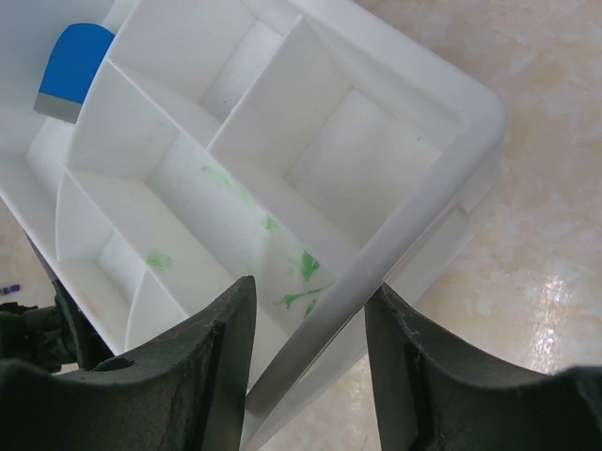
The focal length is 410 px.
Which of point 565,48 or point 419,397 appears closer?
point 419,397

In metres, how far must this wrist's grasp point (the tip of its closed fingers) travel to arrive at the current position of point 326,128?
0.101

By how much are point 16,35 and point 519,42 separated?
0.356 metres

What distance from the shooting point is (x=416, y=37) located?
367 mm

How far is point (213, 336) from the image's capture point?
3.54 inches

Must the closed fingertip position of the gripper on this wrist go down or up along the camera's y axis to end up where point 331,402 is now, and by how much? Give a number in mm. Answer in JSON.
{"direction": "down", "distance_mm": 145}

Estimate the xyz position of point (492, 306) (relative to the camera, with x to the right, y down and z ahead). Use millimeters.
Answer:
(158, 67, 326)

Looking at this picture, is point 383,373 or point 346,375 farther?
point 346,375

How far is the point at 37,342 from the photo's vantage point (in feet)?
1.170

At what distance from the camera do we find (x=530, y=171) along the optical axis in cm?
32.1

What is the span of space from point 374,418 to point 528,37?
35.5 centimetres

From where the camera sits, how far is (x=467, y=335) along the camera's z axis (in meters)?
0.333

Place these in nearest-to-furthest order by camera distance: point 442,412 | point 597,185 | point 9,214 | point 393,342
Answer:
point 442,412 → point 393,342 → point 597,185 → point 9,214

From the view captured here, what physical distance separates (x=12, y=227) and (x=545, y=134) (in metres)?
0.661

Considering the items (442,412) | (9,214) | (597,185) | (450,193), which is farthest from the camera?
(9,214)

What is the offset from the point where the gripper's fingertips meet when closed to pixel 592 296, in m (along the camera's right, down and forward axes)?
(0.219, 0.033, 0.149)

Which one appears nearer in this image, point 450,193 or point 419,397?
point 419,397

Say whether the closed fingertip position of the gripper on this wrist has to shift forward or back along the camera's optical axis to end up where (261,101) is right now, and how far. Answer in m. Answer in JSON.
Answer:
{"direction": "forward", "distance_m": 0.037}

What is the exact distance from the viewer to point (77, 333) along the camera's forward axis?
0.326 m

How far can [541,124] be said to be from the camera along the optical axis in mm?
320

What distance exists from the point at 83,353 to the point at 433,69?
0.328 m

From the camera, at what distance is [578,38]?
1.025 ft

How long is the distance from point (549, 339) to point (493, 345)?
4.2 cm

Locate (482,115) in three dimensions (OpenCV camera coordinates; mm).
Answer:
(53, -32, 117)

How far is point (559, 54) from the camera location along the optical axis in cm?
31.7

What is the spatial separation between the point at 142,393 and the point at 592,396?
47mm

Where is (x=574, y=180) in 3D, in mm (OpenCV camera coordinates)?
(215, -35, 307)
